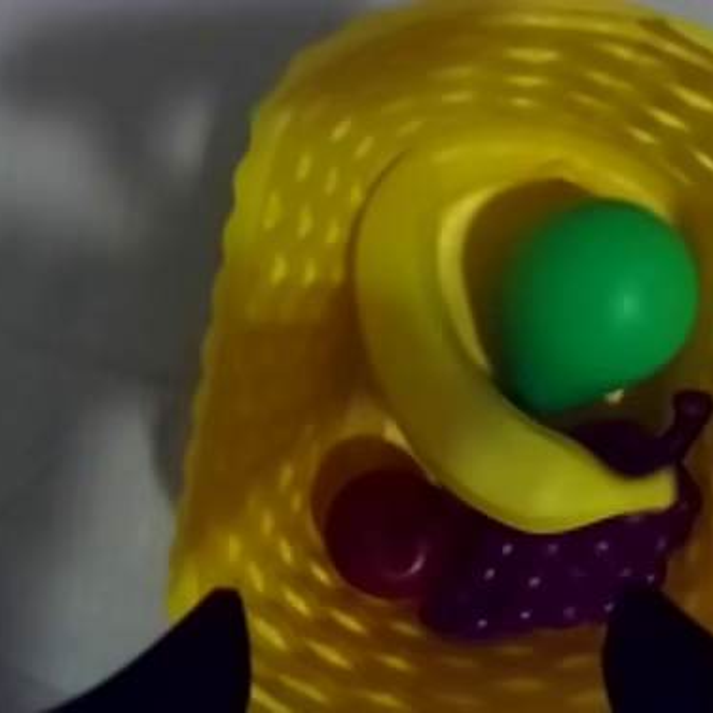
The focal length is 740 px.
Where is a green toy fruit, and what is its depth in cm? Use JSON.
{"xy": [600, 281], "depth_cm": 22.6}
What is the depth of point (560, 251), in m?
0.230
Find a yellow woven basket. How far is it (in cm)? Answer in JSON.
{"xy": [594, 71], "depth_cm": 20.3}
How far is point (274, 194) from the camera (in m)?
0.193
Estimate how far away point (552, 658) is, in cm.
24.8
